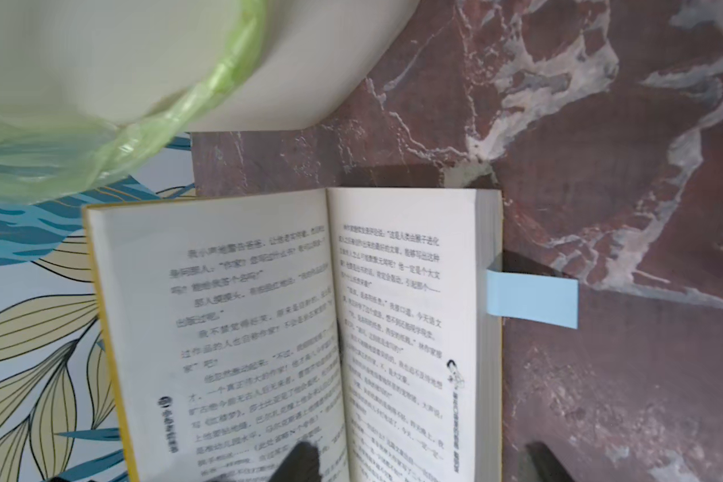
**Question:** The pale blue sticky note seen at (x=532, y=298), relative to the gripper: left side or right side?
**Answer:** Right.

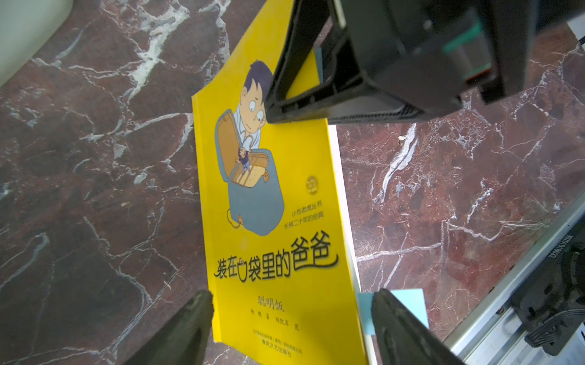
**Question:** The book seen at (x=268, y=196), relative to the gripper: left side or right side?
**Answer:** Left.

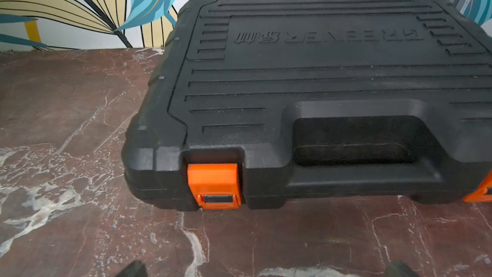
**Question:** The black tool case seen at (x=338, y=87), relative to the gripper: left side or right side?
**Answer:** Right.

